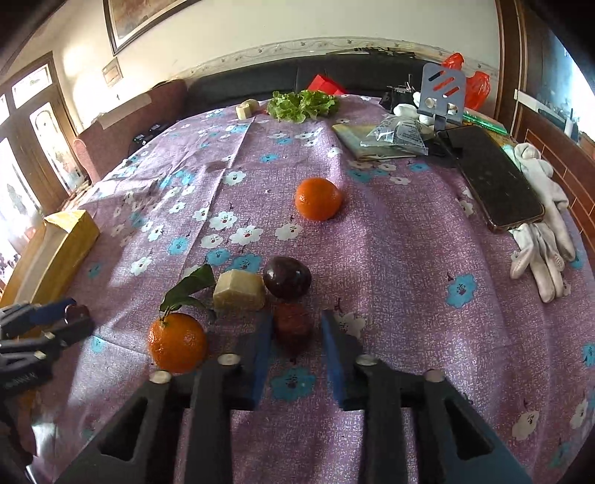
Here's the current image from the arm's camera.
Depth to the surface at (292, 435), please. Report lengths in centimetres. Approx. 8.8 centimetres
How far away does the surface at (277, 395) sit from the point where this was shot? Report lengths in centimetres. Approx. 10.3 centimetres
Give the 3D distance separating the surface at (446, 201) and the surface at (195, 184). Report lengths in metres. Approx. 0.267 metres
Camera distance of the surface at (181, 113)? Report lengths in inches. Approx. 51.8 inches
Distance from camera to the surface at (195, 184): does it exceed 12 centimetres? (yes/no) Yes
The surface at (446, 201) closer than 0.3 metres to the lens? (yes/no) Yes
